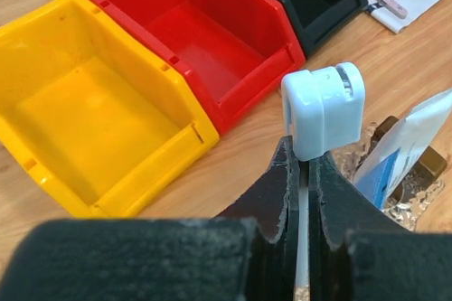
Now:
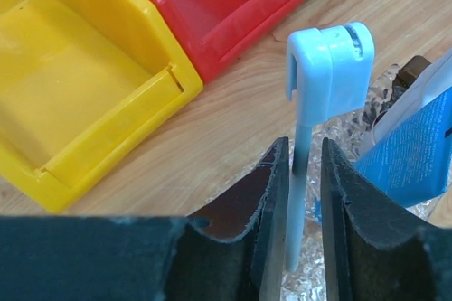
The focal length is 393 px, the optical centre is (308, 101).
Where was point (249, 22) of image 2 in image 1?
[258, 84]
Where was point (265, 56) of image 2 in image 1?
[271, 110]
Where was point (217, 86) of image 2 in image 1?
[231, 136]
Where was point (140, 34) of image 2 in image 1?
[171, 97]
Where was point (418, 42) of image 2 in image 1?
[403, 97]
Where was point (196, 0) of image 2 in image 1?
[216, 62]
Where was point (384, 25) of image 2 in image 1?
[374, 82]
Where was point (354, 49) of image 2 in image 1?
moved
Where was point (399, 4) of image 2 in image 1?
[388, 62]
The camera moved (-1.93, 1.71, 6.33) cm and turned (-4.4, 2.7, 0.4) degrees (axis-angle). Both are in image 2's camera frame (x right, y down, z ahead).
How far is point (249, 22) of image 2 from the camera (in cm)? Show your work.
Match in image 1: (258, 84)
Lens distortion: small
With the camera's turn undone = (258, 84) rotated by (4.4, -2.7, -0.4) degrees = (238, 54)
Disparity in y = 54 − 22 = 32 px
Pixels from centre = 54 − 101 = -47 px
Depth = (focal length × move down − pixels from centre × move ahead) ÷ disparity = (393 × 1.71 − (-47) × 6.33) ÷ 32 = (672.03 − (-297.51)) ÷ 32 = 969.54 ÷ 32 = 30.3 cm
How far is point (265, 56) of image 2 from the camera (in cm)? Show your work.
Match in image 1: (271, 110)
Lens distortion: small
With the camera's turn undone = (271, 110) rotated by (4.4, -2.7, -0.4) degrees = (252, 80)
Disparity in y = 80 − 56 = 24 px
Pixels from centre = 80 − 101 = -21 px
Depth = (focal length × move down − pixels from centre × move ahead) ÷ disparity = (393 × 1.71 − (-21) × 6.33) ÷ 24 = (672.03 − (-132.93)) ÷ 24 = 804.96 ÷ 24 = 33.5 cm
